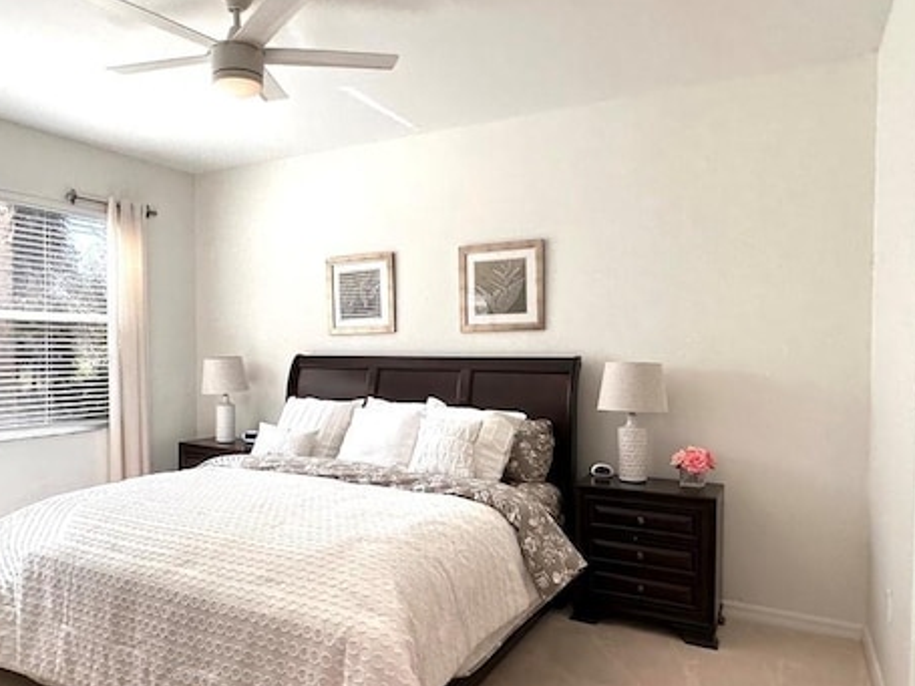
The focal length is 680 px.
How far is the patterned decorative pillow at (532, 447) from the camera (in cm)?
354.9
